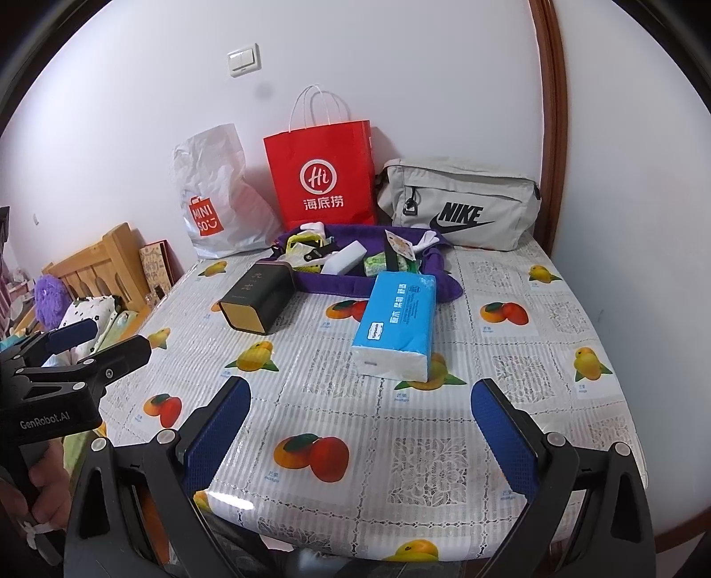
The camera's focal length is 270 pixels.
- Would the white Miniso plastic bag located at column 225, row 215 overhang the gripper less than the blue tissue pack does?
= no
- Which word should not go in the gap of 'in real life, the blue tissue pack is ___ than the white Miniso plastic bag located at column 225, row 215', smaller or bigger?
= bigger
